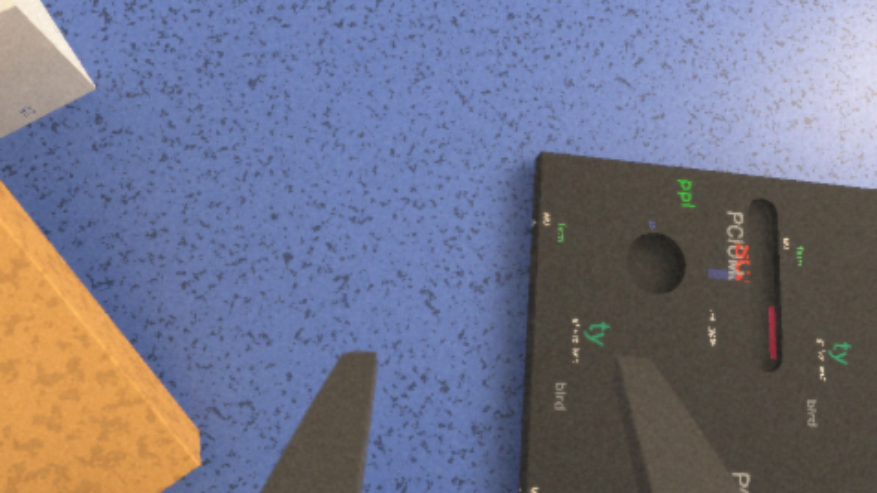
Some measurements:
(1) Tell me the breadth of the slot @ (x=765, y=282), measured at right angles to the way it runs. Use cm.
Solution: 1.0
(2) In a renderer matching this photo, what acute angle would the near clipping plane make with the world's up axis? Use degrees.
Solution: 79
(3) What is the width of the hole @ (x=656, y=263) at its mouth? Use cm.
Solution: 1.9
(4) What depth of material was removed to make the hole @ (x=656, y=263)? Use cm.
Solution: 0.5
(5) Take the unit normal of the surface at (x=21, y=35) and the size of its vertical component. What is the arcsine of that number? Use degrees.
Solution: 0
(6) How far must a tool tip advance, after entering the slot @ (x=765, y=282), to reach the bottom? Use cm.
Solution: 0.3
